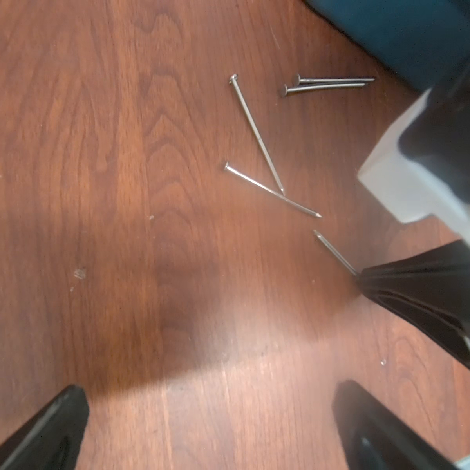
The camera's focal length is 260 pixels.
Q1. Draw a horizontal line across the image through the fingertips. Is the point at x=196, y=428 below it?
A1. yes

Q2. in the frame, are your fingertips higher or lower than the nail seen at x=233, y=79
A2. lower

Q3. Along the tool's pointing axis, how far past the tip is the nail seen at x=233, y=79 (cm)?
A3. 12.2

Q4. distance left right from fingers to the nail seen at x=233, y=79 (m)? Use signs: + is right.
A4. +0.012

